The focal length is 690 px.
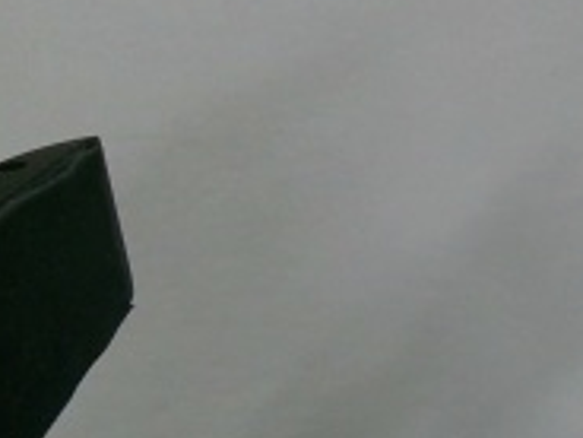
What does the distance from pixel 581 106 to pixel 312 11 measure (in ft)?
0.282

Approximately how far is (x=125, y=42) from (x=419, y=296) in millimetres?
117

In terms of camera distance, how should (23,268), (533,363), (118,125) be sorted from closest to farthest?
(23,268) → (533,363) → (118,125)

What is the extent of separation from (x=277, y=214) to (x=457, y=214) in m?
0.047

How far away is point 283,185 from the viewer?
189 mm

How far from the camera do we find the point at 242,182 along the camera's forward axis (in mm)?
191

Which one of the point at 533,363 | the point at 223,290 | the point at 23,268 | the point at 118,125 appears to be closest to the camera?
the point at 23,268

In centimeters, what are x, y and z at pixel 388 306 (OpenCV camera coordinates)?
(2.4, 2.2, 17.0)

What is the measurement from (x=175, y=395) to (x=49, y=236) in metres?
0.096

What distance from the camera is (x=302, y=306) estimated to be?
173 millimetres

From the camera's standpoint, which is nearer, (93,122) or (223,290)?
(223,290)

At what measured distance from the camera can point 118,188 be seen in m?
0.194

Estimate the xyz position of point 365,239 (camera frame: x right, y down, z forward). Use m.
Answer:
(0.020, 0.005, 0.178)

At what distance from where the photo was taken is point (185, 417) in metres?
0.166

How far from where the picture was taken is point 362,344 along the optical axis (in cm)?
16.6

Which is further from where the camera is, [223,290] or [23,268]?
[223,290]

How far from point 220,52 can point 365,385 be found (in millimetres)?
108

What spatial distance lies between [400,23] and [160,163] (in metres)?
0.081

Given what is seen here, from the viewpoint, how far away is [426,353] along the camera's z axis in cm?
16.3

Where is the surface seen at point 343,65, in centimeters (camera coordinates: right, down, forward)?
(1.6, -4.5, 20.3)

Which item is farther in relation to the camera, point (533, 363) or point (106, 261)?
point (533, 363)

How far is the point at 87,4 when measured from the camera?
8.87 inches

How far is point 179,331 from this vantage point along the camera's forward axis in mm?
175
